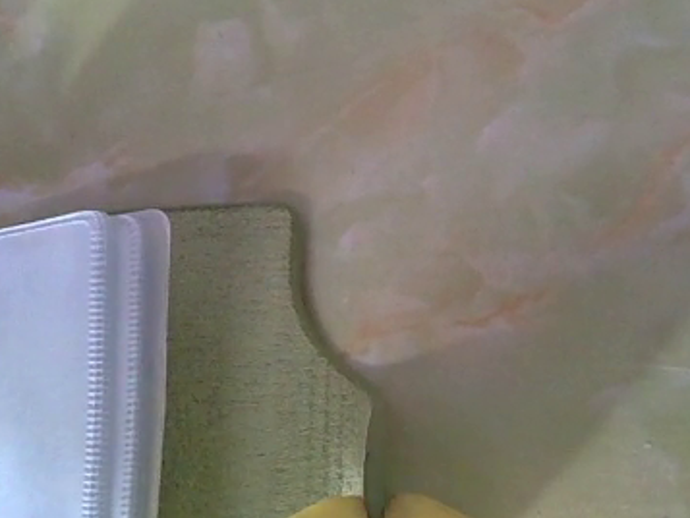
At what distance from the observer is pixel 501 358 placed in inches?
4.41

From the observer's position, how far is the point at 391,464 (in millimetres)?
117

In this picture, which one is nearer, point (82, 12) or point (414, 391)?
point (414, 391)

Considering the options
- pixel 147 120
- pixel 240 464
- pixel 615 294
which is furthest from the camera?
pixel 147 120

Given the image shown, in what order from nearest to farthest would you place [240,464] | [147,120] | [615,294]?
[615,294], [240,464], [147,120]

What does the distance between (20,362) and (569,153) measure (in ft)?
0.314

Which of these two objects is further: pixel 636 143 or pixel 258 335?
pixel 258 335

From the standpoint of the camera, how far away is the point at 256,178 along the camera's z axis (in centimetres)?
13.6

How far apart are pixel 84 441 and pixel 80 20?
0.092m

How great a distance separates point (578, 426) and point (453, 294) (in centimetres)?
2.7

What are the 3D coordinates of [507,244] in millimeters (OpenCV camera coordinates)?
(25, -2, 114)

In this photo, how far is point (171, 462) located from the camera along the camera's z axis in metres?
0.132

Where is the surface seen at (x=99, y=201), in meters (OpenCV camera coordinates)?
(-0.049, -0.011, 0.152)

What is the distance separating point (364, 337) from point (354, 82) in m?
0.044

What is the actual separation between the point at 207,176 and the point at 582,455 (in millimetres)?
81

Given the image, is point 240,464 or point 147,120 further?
point 147,120

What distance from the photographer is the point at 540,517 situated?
0.106 m

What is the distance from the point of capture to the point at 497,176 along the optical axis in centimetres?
11.6

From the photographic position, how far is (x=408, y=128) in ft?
0.407

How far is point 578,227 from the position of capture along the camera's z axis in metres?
0.110

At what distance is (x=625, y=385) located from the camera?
10.4 cm

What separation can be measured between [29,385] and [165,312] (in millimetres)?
26

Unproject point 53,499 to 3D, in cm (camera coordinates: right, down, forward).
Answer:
(-4.6, 3.8, 12.1)
